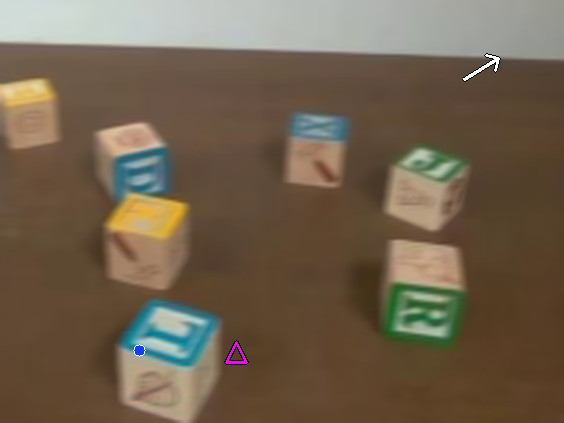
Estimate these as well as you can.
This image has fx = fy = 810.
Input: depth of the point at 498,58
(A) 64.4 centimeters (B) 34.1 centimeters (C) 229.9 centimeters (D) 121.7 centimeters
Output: (A) 64.4 centimeters
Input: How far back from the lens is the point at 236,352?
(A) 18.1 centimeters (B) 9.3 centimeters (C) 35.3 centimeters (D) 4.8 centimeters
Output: (C) 35.3 centimeters
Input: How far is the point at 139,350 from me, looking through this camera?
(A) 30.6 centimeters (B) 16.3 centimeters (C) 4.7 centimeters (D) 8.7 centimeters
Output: (A) 30.6 centimeters
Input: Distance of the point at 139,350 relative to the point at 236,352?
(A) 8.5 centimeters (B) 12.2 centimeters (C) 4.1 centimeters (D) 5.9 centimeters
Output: (D) 5.9 centimeters
